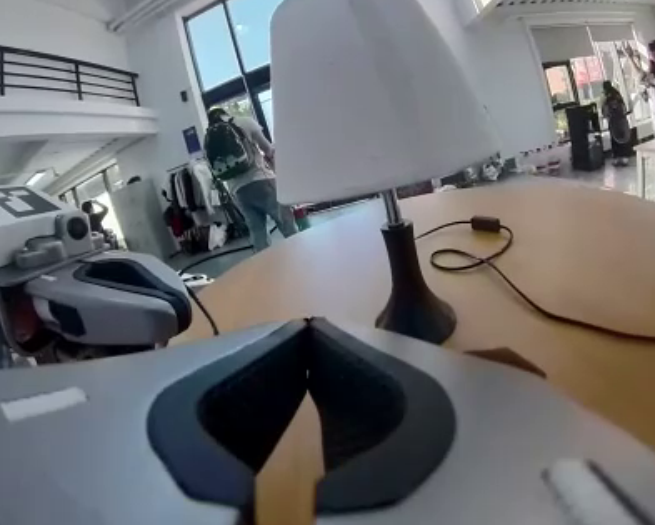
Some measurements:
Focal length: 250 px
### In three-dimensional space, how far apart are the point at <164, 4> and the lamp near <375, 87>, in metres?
5.28 m

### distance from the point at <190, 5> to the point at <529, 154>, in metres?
5.93 m

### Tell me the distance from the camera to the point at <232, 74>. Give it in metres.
3.08 m

